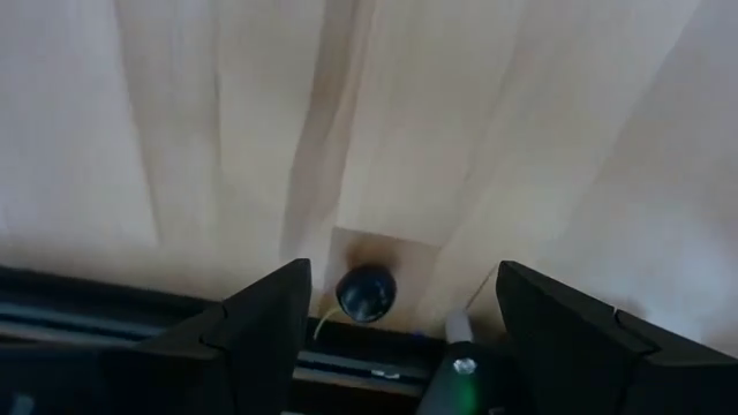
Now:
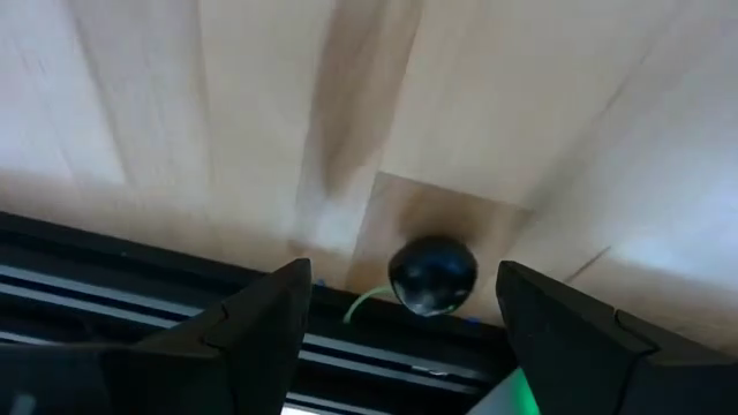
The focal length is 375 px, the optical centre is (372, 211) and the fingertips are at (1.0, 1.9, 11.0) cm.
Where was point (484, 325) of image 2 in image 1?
[425, 337]
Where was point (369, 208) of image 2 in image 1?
[329, 251]
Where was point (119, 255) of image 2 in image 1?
[146, 300]
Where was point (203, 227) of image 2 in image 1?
[212, 275]
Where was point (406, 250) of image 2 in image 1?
[349, 276]
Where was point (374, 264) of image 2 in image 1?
[328, 293]
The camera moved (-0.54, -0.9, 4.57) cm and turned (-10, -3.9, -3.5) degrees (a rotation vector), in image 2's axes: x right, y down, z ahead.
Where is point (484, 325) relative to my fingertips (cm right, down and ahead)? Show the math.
Match in image 1: (425, 337)
Lens distortion: small
Without the rotation = (425, 337) rotated by (10, 3.9, 3.5) degrees = (443, 272)
Parallax in y = 272 - 325 = -53 px
Pixels from centre = 272 - 211 = 61 px
Depth = (focal length × move down - pixels from centre × move ahead) / parallax = (375 × (-0.9) - 61 × 4.57) / (-53) = (-337.5 - 278.77) / (-53) = -616.27 / (-53) = 11.6 cm
Right of the camera = (x - centre x) × depth / focal length = (484 - 372) × 11.6 / 375 = 3.5 cm
Down from the camera = (y - centre y) × depth / focal length = (325 - 211) × 11.6 / 375 = 3.5 cm
Offset = (right, down, depth) - fingertips = (3.5, 3.5, 11.6) - (1.0, 1.9, 11.0) = (2.5, 1.6, 0.6) cm
Between the fingers? no
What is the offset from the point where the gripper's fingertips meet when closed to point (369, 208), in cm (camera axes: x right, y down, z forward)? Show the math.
Match in image 1: (329, 251)
Lens distortion: small
Without the rotation = (329, 251) rotated by (10, 3.9, 3.5) degrees = (354, 183)
Parallax in y = 183 - 208 = -25 px
Pixels from centre = 183 - 211 = -28 px
Depth = (focal length × move down - pixels from centre × move ahead) / parallax = (375 × (-0.9) - (-28) × 4.57) / (-25) = (-337.5 - (-127.96)) / (-25) = -209.54 / (-25) = 8.4 cm
Right of the camera = (x - centre x) × depth / focal length = (369 - 372) × 8.4 / 375 = -0.1 cm
Down from the camera = (y - centre y) × depth / focal length = (208 - 211) × 8.4 / 375 = -0.1 cm
Offset = (right, down, depth) - fingertips = (-0.1, -0.1, 8.4) - (1.0, 1.9, 11.0) = (-1.1, -2.0, -2.6) cm
Between the fingers? no
